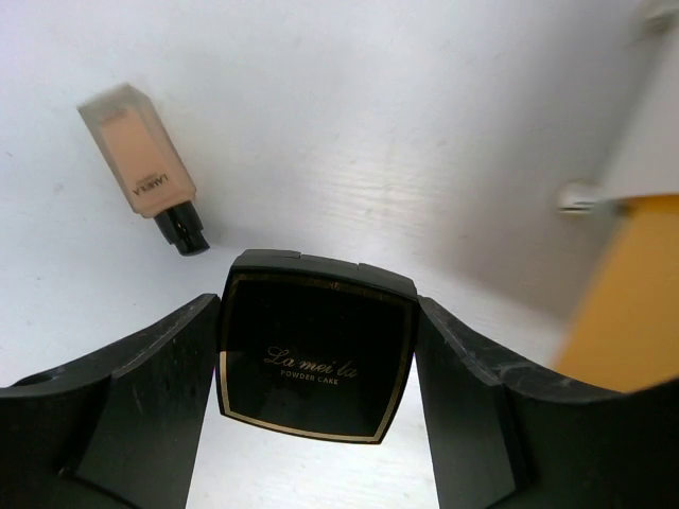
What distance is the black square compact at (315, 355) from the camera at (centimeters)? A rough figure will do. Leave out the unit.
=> 14
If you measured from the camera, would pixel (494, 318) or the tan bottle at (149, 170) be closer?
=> tan bottle at (149, 170)
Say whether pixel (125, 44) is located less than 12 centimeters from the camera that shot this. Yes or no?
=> no
